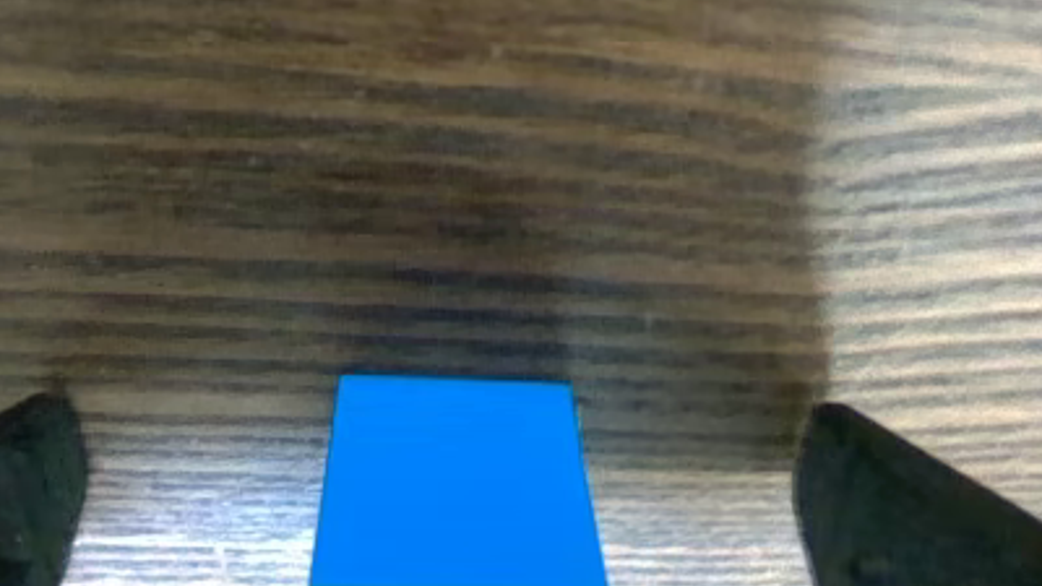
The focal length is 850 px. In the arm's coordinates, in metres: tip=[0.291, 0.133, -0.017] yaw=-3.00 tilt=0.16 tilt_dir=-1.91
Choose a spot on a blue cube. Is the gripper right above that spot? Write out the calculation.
Blue cube: pixel (457, 563)
Where the gripper would land: (442, 438)
Error right in the image ≈ 0.001 m
Error up in the image ≈ 0.008 m (measured in the arm's xy plane; from this camera angle, the point appears below the landing spot)
Image right, in the arm's axes = (cos(yaw), sin(yaw)) = (cos(-3.00), sin(-3.00)) = (-0.990, -0.141)
Image up, in the arm's axes = (-sin(yaw), cos(yaw)) = (0.141, -0.990)
Move = error right × image right + error up × image up = 0.001 × (-0.990, -0.141) + 0.008 × (0.141, -0.990) = (0.000, -0.008) m
Target = tip + move = (0.291, 0.133) + (0.000, -0.008) = (0.291, 0.125) m
Length of the move = √(0.000² + (-0.008)²) = 0.008 m
Lined up (within 0.02 m)? 0.008 < 0.02, so yes
